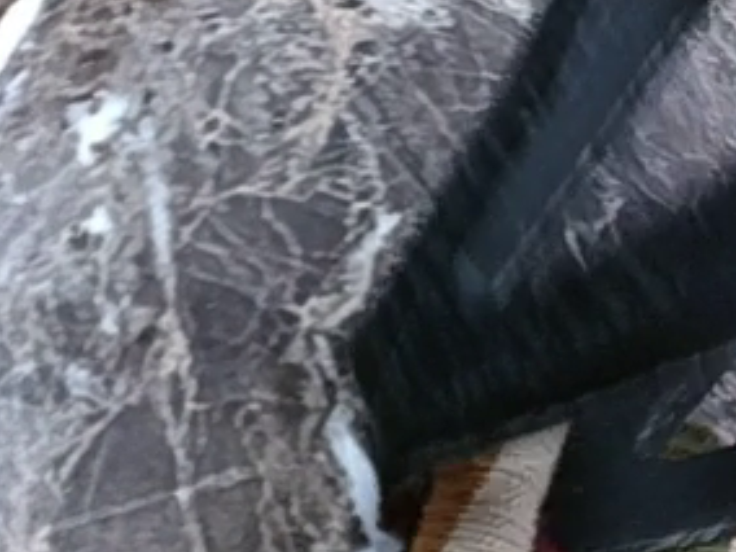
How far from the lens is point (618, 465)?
0.11m

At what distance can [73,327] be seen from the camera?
4.38 inches

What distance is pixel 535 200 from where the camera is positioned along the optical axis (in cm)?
8.7

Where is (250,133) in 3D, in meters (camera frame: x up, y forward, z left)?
(0.022, 0.135, 0.018)

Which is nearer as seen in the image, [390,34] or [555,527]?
[555,527]

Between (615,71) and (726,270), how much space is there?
31 mm

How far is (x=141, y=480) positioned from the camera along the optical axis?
10.6cm

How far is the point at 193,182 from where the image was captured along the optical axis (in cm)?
12.7

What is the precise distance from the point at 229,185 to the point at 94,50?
31 mm

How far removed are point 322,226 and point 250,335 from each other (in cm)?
2.1

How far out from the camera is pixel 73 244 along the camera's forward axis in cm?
11.6

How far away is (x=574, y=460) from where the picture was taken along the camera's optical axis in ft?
0.37

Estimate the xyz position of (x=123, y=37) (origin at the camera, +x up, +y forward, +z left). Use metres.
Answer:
(0.038, 0.134, 0.039)

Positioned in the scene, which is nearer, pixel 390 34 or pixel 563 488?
pixel 563 488

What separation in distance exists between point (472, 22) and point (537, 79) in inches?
3.47

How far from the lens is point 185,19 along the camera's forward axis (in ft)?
0.46

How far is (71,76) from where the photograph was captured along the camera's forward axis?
0.419 feet

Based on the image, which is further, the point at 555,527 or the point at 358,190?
the point at 358,190

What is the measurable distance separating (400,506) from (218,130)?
0.06 meters

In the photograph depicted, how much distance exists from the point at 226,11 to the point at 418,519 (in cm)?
8.7

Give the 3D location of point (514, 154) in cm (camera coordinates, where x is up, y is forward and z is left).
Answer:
(1.2, 8.3, -1.4)
